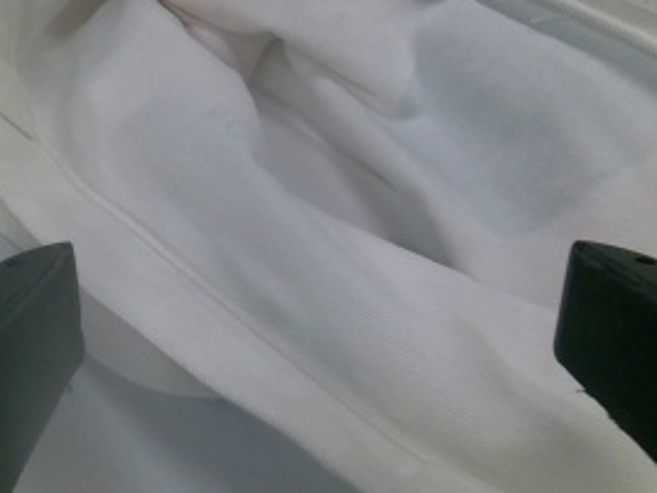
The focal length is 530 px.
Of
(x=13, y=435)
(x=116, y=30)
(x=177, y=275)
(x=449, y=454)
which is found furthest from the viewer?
(x=116, y=30)

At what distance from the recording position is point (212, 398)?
166 mm

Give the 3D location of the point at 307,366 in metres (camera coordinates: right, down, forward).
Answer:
(-0.005, 0.028, 0.126)

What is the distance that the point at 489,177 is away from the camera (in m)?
0.178

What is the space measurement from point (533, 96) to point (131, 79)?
0.441 ft

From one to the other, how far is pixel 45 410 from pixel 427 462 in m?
0.076

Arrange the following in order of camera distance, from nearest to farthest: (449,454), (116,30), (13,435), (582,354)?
(13,435), (582,354), (449,454), (116,30)

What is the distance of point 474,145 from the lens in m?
0.188

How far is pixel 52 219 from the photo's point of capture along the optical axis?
143mm

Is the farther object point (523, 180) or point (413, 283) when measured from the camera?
point (523, 180)

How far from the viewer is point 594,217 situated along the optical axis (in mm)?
155

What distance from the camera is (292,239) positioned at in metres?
0.136

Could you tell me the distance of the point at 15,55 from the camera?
184 millimetres

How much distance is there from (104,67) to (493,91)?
0.140m

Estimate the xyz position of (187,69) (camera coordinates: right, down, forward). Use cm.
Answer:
(-4.8, -6.0, 17.4)

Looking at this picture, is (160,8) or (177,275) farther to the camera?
(160,8)

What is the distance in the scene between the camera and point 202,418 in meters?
0.163

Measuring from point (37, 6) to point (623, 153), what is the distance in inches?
8.65

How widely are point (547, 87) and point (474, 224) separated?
2.04 inches

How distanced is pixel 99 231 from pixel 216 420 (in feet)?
0.222

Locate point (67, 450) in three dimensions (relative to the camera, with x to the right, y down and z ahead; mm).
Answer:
(-81, 63, 158)

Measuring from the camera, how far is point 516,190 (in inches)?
6.70
